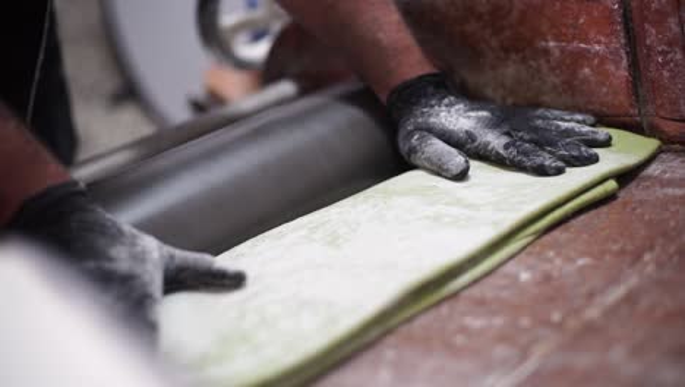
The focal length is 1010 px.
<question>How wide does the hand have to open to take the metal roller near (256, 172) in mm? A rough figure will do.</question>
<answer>Probably around 108 mm.</answer>
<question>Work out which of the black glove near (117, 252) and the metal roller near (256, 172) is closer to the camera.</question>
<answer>The black glove is nearer the lens.</answer>
